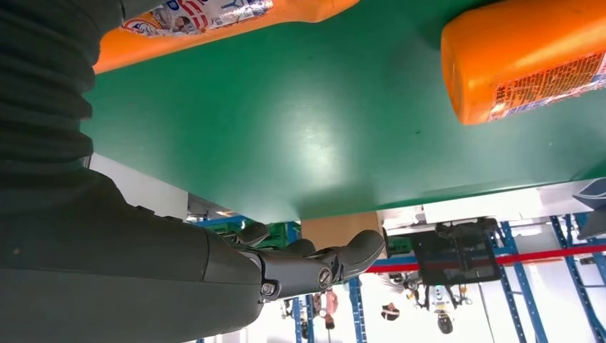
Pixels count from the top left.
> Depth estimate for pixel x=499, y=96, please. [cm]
22.2 centimeters.
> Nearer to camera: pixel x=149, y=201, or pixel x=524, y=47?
Pixel x=524, y=47.
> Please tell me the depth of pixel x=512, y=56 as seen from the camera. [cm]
20.4 centimeters.
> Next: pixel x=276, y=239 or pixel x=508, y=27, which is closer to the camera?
Pixel x=508, y=27.
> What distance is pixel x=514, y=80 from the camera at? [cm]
21.0 centimeters.
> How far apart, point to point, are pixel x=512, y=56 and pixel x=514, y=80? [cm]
1.6 centimeters.
